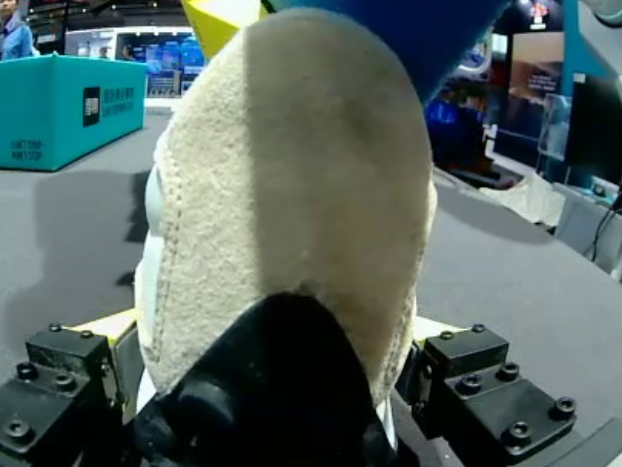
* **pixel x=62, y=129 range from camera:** 0.288 metres
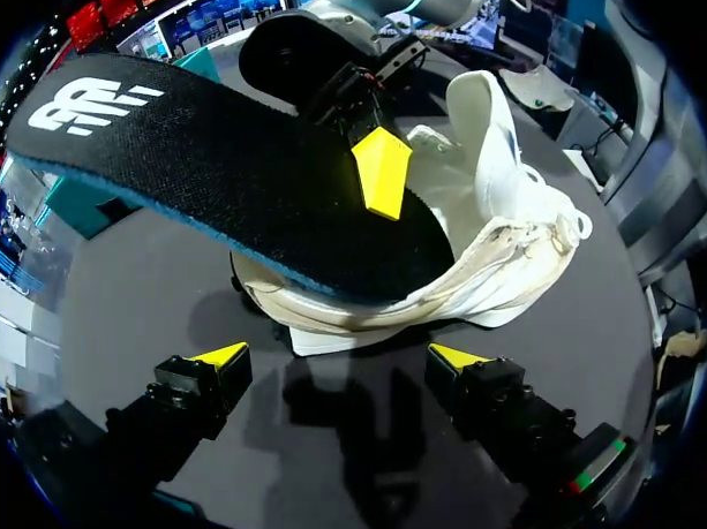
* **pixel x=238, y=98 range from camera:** 0.069 metres
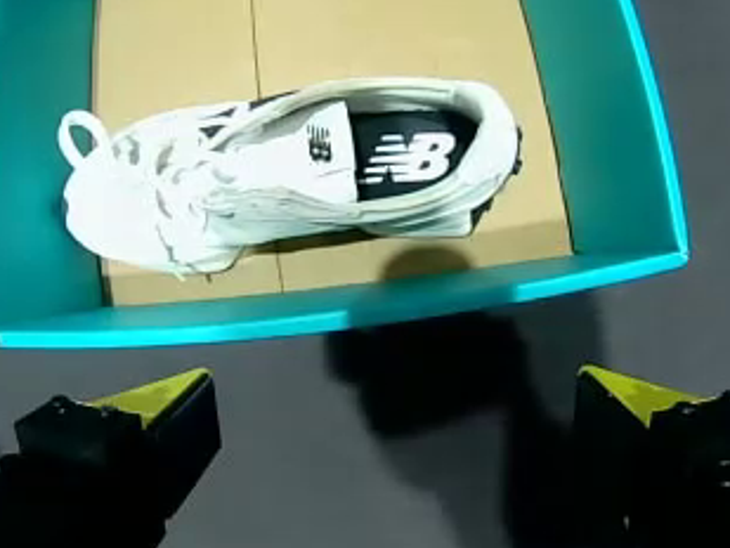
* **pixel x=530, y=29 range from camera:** 0.335 metres
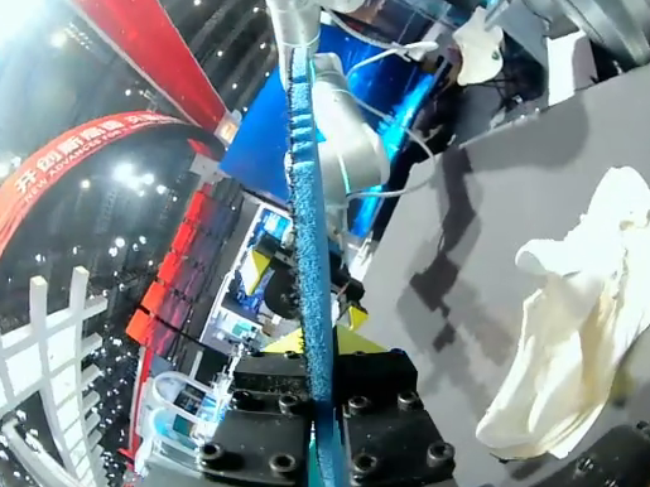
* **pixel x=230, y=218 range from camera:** 6.327 metres
